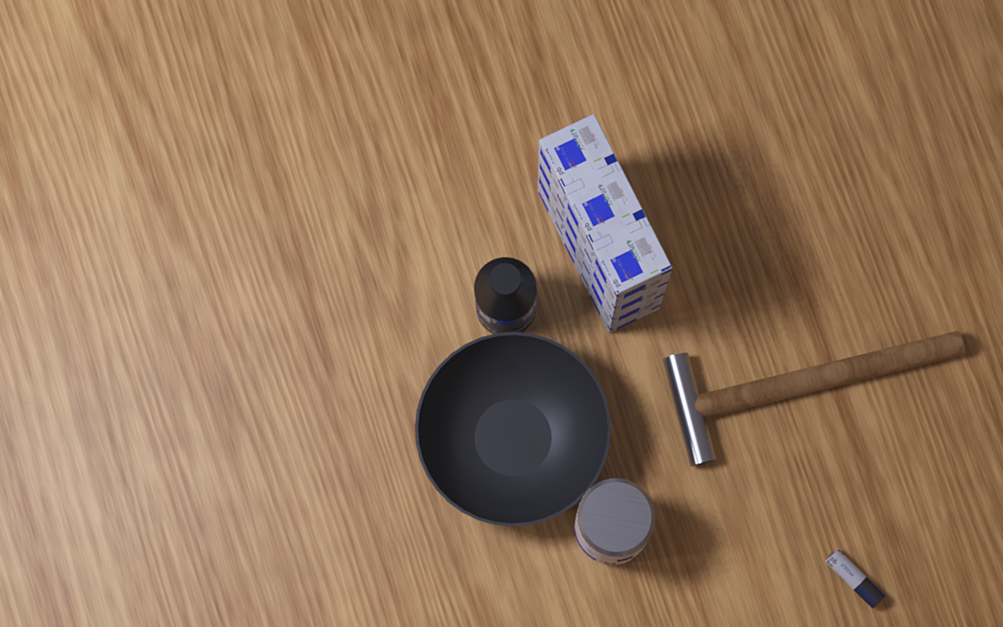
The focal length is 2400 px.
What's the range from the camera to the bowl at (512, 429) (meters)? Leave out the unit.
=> 2.38
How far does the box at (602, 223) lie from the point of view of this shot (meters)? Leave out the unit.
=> 2.21
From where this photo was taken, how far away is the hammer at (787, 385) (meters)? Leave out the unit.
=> 2.37
